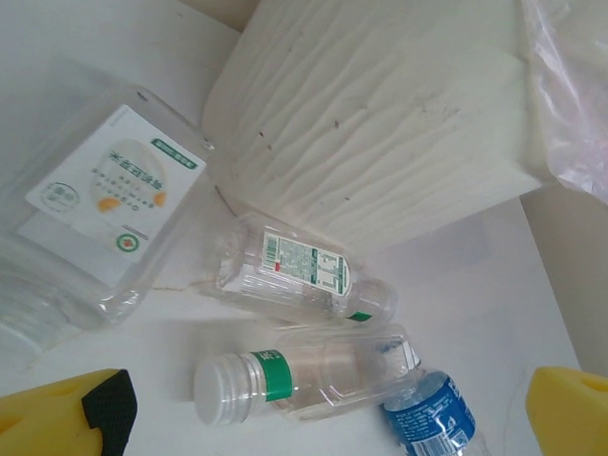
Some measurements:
What is the distance that the fingertips are from the white-capped bottle at <320, 374>? In centimetres, please. A rough figure will do.
24 cm

